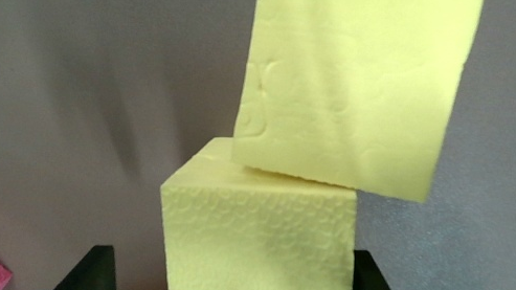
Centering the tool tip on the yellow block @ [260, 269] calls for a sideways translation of 11 mm right.
